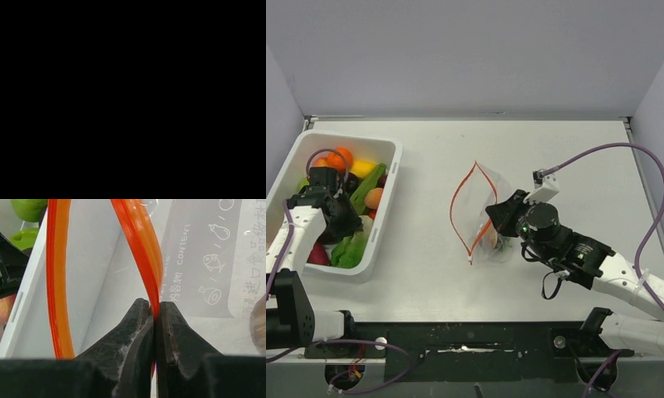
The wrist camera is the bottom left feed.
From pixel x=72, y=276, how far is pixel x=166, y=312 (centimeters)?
around 33.4 centimeters
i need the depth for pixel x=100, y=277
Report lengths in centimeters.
around 49.7 centimeters
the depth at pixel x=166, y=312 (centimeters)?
around 12.7 centimeters
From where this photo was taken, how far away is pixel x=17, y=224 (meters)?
around 0.665 meters
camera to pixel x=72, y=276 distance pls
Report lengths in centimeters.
around 44.4 centimeters
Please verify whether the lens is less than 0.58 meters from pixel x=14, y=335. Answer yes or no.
yes
